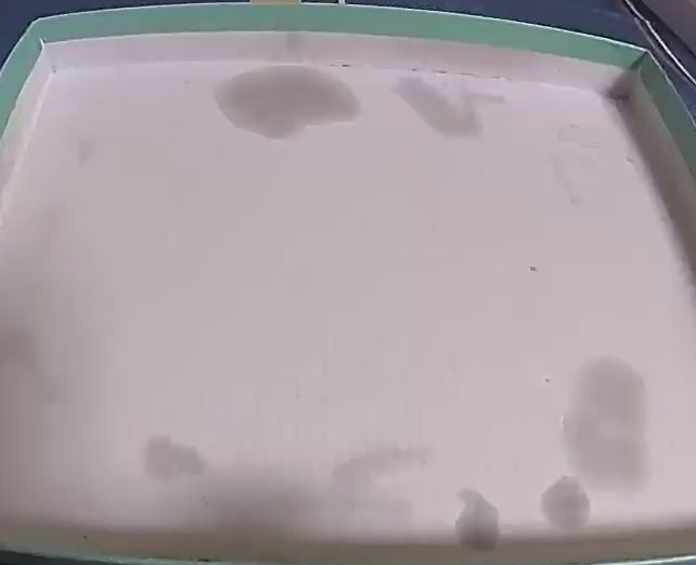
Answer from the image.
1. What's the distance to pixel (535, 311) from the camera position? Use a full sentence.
The distance from the camera to pixel (535, 311) comes out to 228mm.
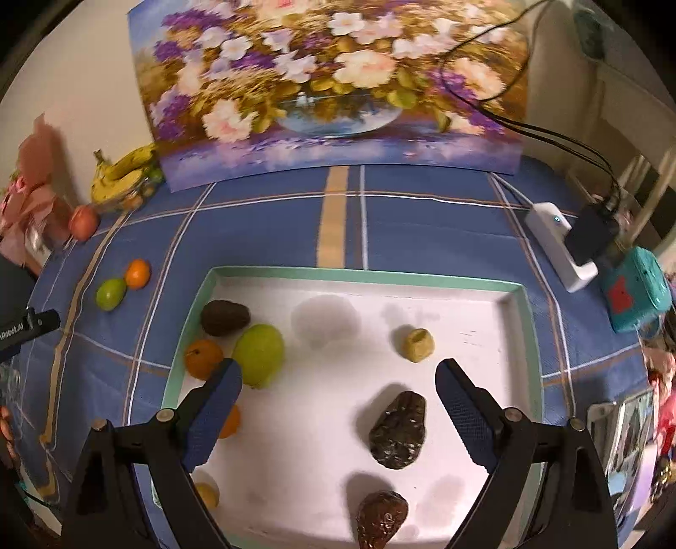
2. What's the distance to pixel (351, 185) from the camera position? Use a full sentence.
The distance from the camera to pixel (351, 185) comes out to 314mm.
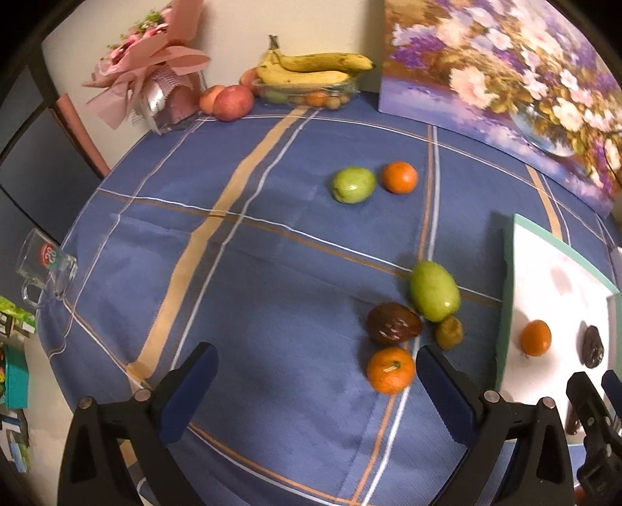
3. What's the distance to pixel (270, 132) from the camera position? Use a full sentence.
The distance from the camera to pixel (270, 132) comes out to 317mm.
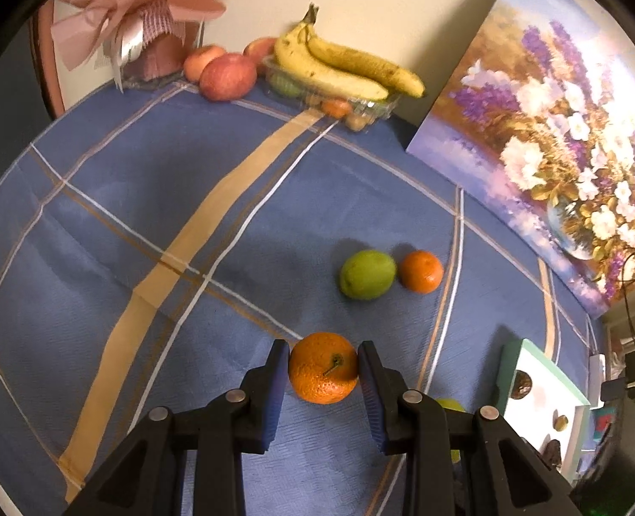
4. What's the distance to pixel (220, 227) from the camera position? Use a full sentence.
The distance from the camera to pixel (220, 227) comes out to 204mm.
